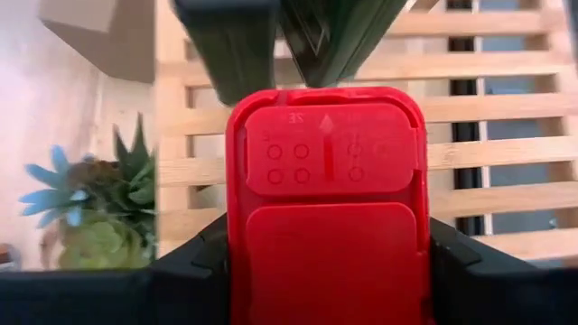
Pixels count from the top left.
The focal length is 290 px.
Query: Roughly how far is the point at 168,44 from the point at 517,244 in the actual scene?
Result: 223 mm
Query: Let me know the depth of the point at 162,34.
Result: 155 mm
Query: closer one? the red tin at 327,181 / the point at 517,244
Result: The red tin at 327,181
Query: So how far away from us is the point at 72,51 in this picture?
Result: 322 mm
